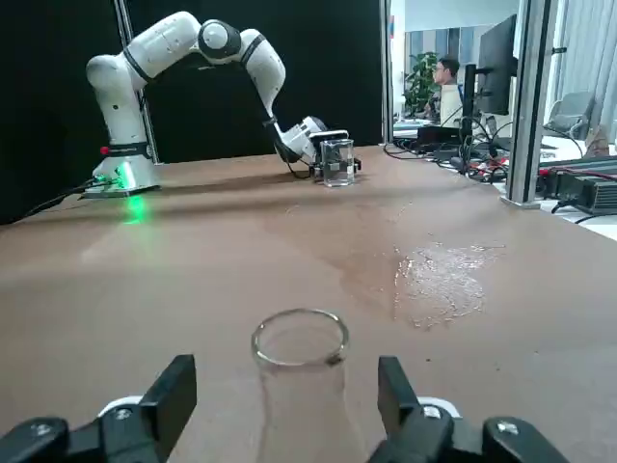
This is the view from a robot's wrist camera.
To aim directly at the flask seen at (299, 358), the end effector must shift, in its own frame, down.
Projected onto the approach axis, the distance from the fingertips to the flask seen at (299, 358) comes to 182 mm.
